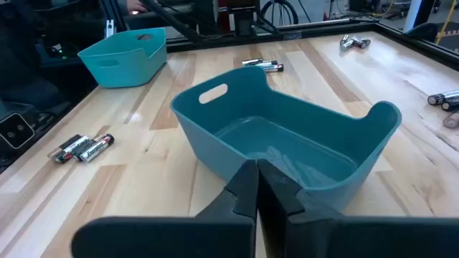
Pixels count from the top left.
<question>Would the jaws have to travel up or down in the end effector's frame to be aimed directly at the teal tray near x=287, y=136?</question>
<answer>down</answer>
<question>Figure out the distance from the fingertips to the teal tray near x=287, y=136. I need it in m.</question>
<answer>0.212</answer>
